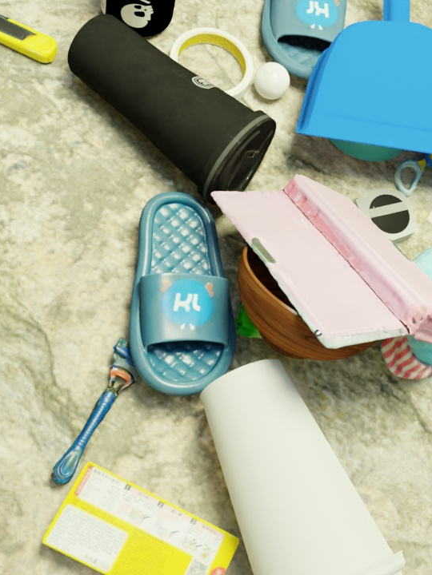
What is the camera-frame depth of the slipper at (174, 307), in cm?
70.1
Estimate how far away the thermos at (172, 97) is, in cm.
75.0
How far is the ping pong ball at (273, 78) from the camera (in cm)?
82.5
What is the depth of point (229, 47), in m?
0.81
